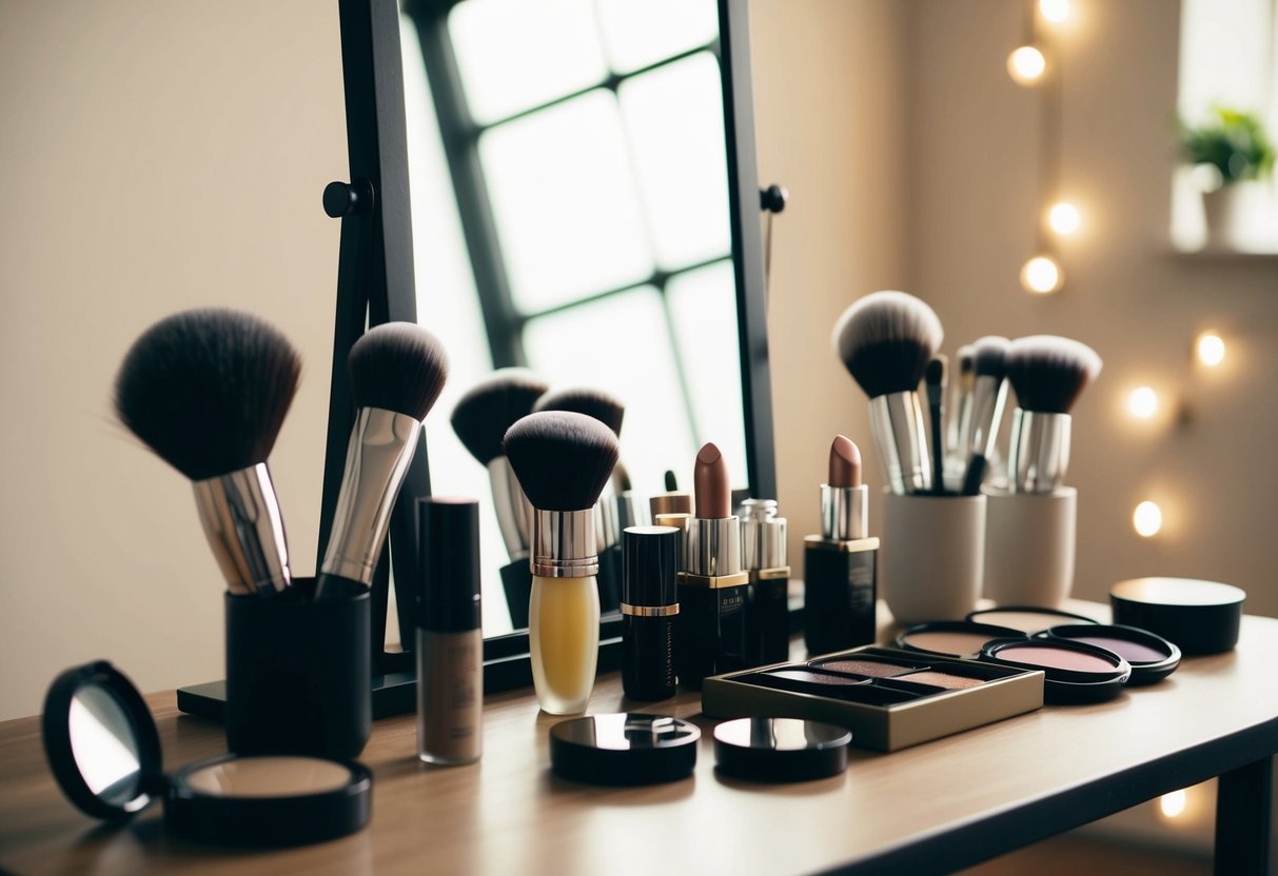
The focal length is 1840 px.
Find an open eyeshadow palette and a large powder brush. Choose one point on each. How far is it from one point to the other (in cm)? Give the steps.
Open eyeshadow palette: at (878, 695), depth ≈ 75.8 cm
Large powder brush: at (217, 427), depth ≈ 66.3 cm
Offset across the image ≈ 27.4 cm
Depth offset = 75.8 − 66.3 = 9.5 cm
Distance = √(offset across the image² + depth offset²) = √(27.4² + 9.5²) = 29.0 cm
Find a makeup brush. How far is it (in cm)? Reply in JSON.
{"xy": [563, 546], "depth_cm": 76.1}
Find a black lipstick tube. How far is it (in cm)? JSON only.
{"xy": [648, 611], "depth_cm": 79.8}
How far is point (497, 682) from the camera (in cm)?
83.3
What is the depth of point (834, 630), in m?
0.900
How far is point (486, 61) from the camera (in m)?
0.873
